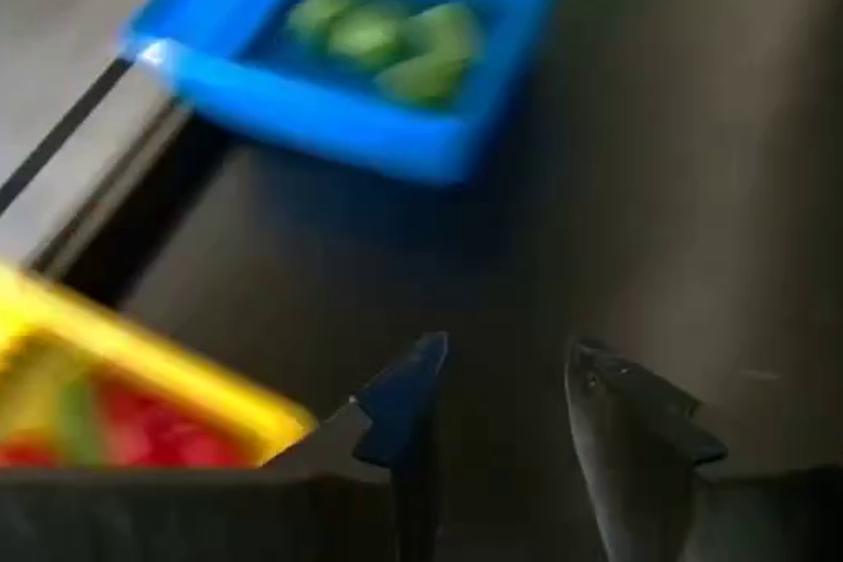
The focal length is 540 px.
> Lateral shift needed to align the end effector with the blue basket seen at <346, 55>, in centimetres?
6.8 cm to the left
> How far must the jaws travel forward to reach the level of the blue basket seen at <346, 55>, in centimetres?
17.9 cm
> Camera frame question: should the TCP go up or down to point at the blue basket seen at <346, 55>?
Up
